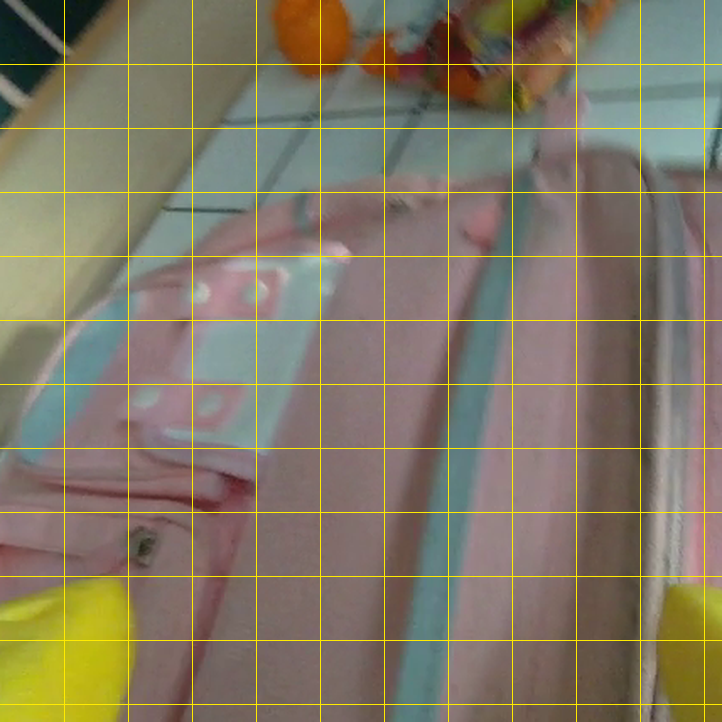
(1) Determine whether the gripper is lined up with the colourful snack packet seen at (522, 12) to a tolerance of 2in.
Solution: no
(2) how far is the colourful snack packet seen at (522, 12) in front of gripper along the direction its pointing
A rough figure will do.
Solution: 17in more.
